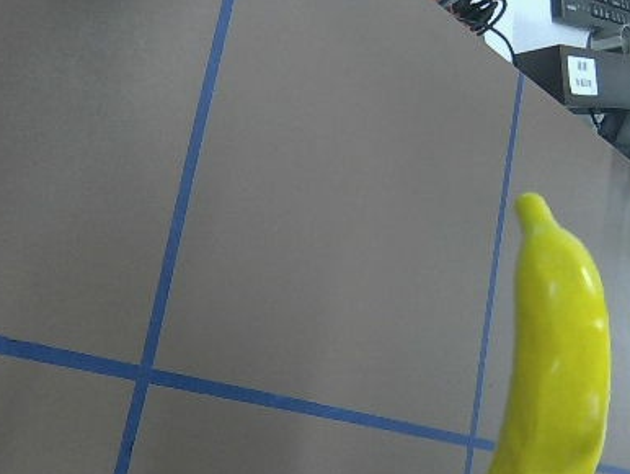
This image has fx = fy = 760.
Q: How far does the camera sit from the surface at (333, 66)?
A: 63.2 centimeters
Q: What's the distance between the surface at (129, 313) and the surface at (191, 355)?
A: 5.9 centimeters
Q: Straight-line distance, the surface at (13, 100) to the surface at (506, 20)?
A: 76.7 centimeters
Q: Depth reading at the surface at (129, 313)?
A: 49.0 centimeters
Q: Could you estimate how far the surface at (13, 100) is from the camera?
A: 43.5 centimeters
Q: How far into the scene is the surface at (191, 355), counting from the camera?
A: 52.5 centimeters
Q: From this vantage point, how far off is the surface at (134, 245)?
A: 49.3 centimeters
